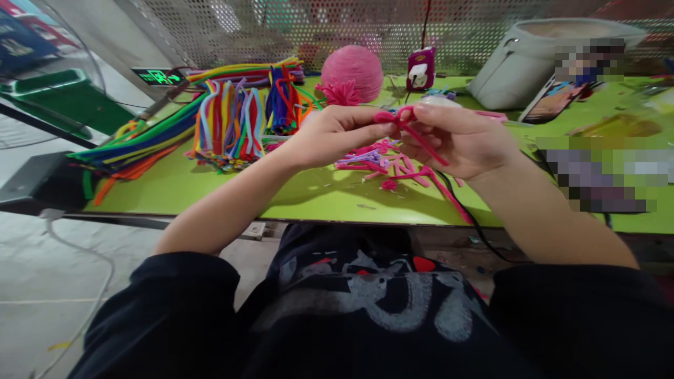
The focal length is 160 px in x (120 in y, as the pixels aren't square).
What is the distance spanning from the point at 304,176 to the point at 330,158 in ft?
0.47

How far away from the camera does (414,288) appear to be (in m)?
0.18

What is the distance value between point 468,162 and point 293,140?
0.585ft

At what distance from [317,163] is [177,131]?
367 millimetres

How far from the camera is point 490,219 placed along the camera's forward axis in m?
0.23

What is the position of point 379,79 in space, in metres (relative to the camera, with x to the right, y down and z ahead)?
(0.095, -0.359, 0.401)

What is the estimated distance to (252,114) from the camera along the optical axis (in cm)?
34.7

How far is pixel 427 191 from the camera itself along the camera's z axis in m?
0.27

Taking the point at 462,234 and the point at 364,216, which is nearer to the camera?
the point at 364,216

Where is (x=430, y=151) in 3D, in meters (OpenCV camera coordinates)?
(0.094, -0.054, 0.171)

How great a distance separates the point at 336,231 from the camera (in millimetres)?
375

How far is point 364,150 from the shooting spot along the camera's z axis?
0.32 metres

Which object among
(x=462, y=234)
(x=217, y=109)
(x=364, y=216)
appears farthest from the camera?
(x=462, y=234)

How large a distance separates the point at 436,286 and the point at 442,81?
0.67 m

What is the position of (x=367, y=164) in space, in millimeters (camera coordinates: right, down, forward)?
(48, -63, 297)

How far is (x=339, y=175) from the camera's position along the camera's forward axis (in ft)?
0.96

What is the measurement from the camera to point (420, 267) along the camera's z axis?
252mm

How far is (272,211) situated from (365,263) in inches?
7.53

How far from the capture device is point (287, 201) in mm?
262

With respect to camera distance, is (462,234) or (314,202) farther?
(462,234)

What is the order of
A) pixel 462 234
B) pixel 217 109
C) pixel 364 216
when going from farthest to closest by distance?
pixel 462 234 → pixel 217 109 → pixel 364 216

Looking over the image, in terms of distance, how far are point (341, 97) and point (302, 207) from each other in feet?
1.10
